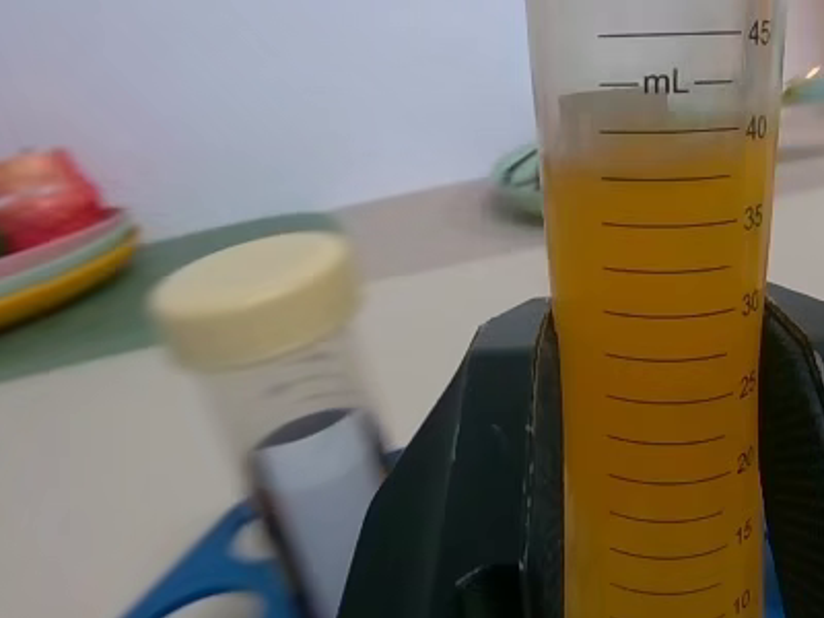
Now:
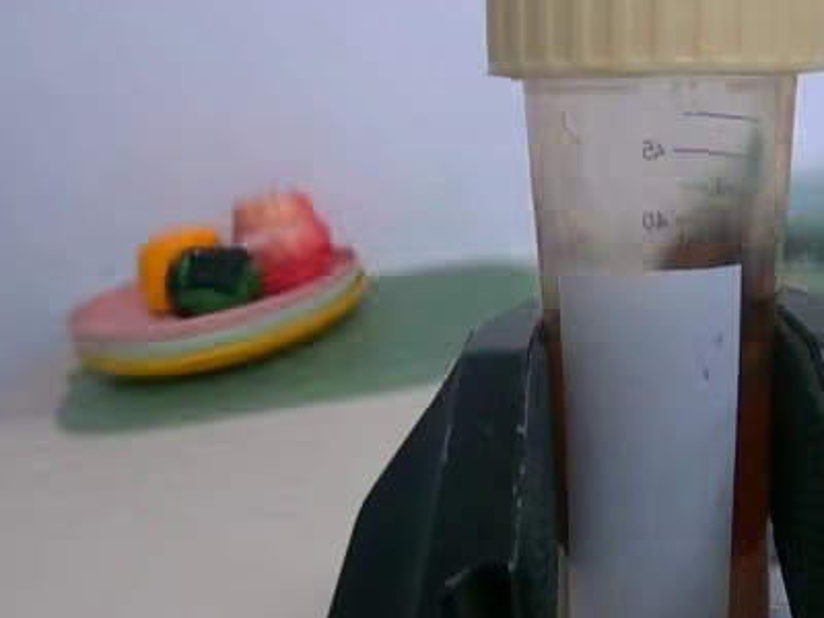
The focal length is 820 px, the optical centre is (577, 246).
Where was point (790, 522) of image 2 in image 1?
on the gripper
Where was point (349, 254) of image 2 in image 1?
[119, 212]
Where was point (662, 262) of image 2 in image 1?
moved
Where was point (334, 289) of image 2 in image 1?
[95, 250]
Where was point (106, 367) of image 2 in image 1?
out of view
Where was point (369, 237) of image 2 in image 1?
[145, 197]
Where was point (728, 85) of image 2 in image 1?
moved
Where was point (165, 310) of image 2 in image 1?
out of view
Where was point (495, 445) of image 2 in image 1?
on the gripper
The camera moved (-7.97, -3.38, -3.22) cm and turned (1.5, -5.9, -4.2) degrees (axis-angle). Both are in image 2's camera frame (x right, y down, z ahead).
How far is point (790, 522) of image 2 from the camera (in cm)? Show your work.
Match in image 1: it moves with the camera, so can't triangulate
Estimated depth ≈ 7.7 cm
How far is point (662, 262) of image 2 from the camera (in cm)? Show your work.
Match in image 1: it moved, so can't triangulate
Estimated depth ≈ 7.5 cm
